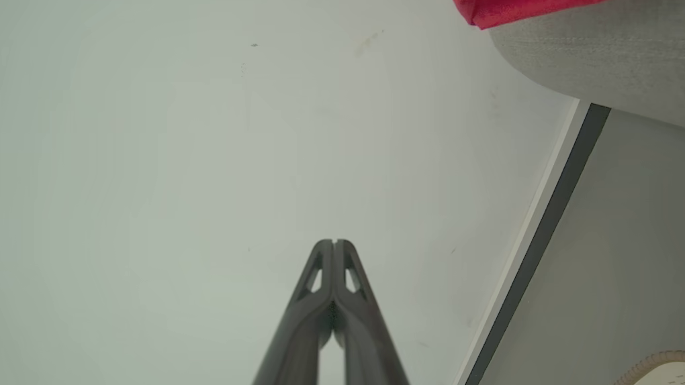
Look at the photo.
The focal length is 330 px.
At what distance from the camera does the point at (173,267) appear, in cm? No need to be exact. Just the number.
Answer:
64
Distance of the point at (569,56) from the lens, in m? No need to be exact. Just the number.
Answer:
0.27
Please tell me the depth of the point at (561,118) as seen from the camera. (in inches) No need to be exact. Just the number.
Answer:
23
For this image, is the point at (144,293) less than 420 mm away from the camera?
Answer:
No.
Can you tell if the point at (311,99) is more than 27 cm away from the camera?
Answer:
Yes.
